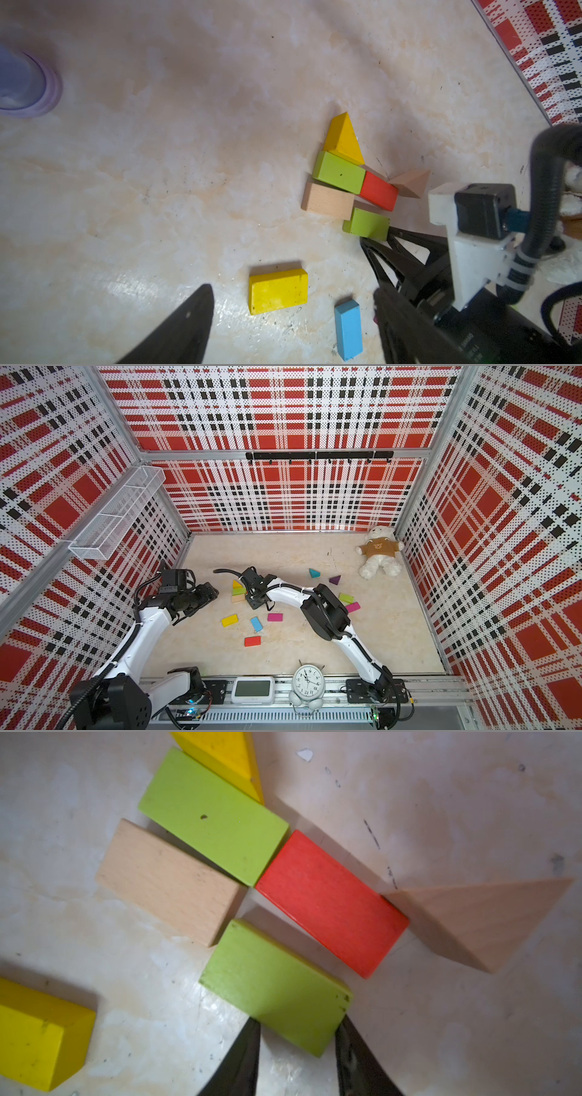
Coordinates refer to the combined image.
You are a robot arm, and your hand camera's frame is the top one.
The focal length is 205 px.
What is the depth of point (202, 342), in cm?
8.5
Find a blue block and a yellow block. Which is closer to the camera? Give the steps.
Blue block: at (347, 329), depth: about 24.1 cm
Yellow block: at (279, 290), depth: about 20.5 cm
Depths: 20.5 < 24.1
Closer to the camera: yellow block
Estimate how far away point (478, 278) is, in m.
0.158
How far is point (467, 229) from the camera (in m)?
0.150
